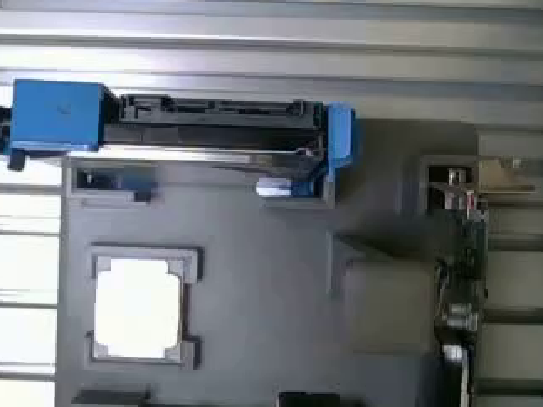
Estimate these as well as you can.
Q: How far back is the surface at (239, 303) relative to the surface at (256, 163), as seen by the camera? (Unit: inches) Round it. Just the number.
A: 5
Q: Which is at a greater distance from the camera, the surface at (436, 88) or the surface at (451, 246)?
A: surface at (436, 88)
Q: Q: distance between the surface at (451, 246) and the surface at (424, 311)? (Unit: inches) Round it. Just the number.
A: 3
Q: Tell me the distance from the viewpoint to the surface at (424, 311). (Unit: inches) Round it. Just the number.
A: 8
Q: Which is further into the scene, the surface at (281, 202) or the surface at (36, 135)?
A: surface at (281, 202)
